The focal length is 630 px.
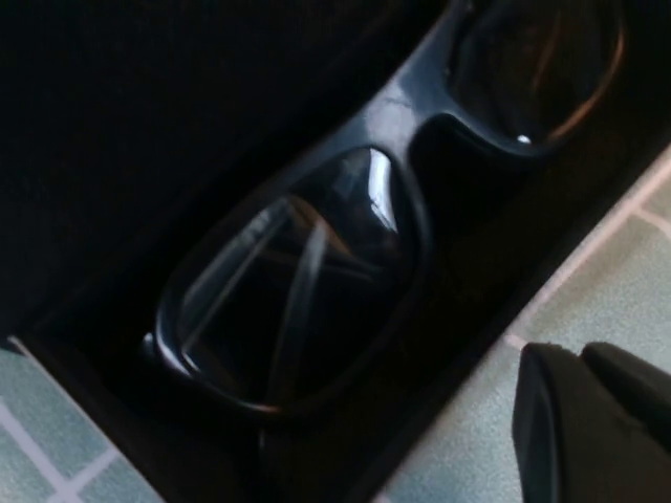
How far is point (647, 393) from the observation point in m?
0.091

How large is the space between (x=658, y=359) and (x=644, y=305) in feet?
0.042

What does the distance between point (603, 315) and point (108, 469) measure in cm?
11.5

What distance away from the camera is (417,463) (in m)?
0.138

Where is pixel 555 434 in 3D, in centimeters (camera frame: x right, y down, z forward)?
(2.7, 2.1, 7.9)

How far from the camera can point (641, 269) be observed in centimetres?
15.2

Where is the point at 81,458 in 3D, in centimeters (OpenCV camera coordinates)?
(-5.2, 4.0, 13.4)

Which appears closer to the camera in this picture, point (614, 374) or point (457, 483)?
point (614, 374)

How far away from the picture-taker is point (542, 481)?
0.222 ft

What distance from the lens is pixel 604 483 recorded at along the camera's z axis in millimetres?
66

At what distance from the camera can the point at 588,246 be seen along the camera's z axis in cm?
15.3

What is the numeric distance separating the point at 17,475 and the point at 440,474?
8.8 centimetres

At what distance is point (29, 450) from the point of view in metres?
0.134

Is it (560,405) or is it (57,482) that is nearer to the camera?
(560,405)

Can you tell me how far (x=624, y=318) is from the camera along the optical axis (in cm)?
14.9

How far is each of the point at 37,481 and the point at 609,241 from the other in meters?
0.138

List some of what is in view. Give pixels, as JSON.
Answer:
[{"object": "case wall", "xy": [430, 410]}]

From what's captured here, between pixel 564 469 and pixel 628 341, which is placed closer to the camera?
pixel 564 469
